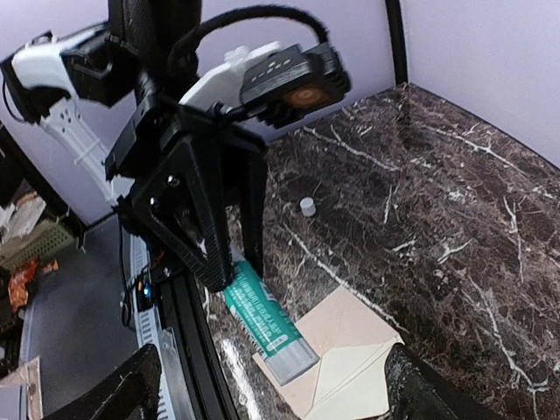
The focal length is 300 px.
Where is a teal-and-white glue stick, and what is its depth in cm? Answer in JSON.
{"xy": [284, 350], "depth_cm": 12.7}
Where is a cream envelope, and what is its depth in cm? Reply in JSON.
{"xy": [343, 330], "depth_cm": 36.2}
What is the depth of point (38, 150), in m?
0.545
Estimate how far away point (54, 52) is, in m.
0.224
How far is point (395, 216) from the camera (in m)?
0.462
